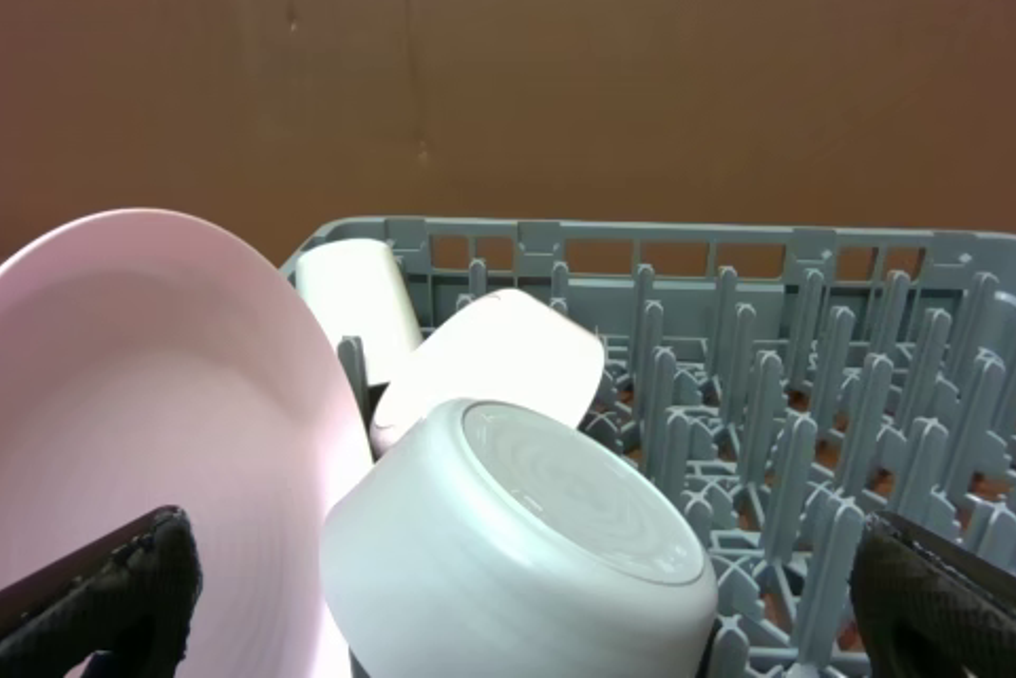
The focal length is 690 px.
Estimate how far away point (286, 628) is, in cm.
24.0
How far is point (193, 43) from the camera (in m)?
0.583
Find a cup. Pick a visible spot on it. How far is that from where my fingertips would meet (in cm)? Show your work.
Where the fingertips would meet: at (520, 546), depth ≈ 9.5 cm
Cup: at (516, 565), depth ≈ 15.8 cm
Forward = object depth - fingertip depth = 15.8 - 9.5 = 6.3 cm
Right of the fingertips ≈ -0.1 cm
Down from the fingertips ≈ 2.8 cm
Distance = sqrt(forward^2 + right^2 + down^2) = sqrt(6.3^2 + (-0.1)^2 + 2.8^2) = 6.9 cm
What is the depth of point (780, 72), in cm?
54.3
